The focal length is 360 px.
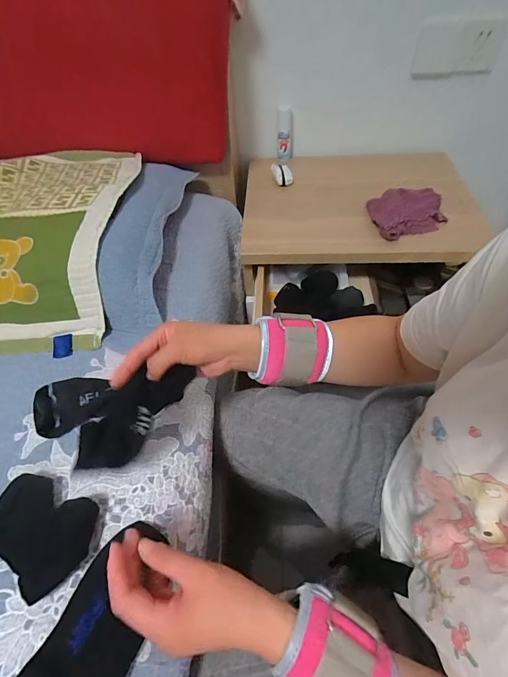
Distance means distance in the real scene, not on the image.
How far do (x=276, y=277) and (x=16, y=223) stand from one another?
0.467 m

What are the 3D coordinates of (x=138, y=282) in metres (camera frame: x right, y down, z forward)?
(-0.172, -0.084, 0.531)

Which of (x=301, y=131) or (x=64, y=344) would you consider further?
(x=301, y=131)

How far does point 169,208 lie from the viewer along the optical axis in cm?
66.1

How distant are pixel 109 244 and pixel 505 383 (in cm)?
51.2

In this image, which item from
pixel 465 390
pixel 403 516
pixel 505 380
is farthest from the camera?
pixel 403 516

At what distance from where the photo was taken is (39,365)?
51.1cm

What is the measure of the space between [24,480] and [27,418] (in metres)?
0.092

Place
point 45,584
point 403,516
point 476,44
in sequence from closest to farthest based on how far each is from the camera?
point 45,584 < point 403,516 < point 476,44

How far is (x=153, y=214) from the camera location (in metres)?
0.620

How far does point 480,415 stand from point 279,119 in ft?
2.840

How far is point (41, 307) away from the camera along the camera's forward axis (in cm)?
52.5

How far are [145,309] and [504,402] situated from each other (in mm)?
446

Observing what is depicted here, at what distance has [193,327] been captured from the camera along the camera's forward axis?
388 mm

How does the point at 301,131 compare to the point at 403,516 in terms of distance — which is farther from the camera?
the point at 301,131

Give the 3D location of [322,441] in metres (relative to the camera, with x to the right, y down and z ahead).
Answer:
(0.098, 0.146, 0.508)

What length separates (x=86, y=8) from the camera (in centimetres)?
59.6

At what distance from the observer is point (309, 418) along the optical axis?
1.720 feet

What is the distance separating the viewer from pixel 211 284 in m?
0.634

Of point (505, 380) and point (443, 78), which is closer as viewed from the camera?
point (505, 380)

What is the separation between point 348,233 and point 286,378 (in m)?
0.441

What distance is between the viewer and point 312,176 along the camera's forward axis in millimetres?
846

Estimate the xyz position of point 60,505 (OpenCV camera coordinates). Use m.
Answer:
(-0.208, 0.180, 0.385)
